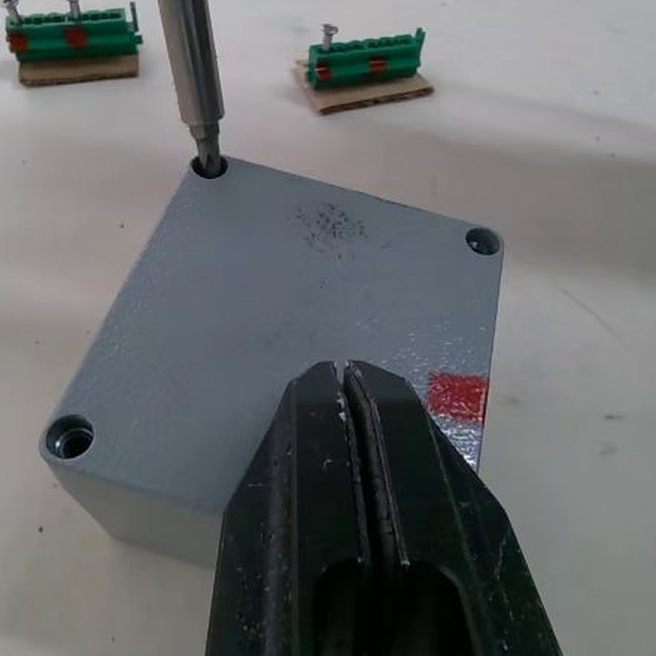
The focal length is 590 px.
**Question:** If motion from the small metal screw @ x=73, y=3's position to the small green terminal block @ x=385, y=58's position continued one more equal step, would it end up to the left or right of the small green terminal block @ x=385, y=58?
**Answer:** Right

**Question:** If the small green terminal block @ x=385, y=58 were turned to face away from the small metal screw @ x=73, y=3, which way would it face in the image, right or left?
**Answer:** Right

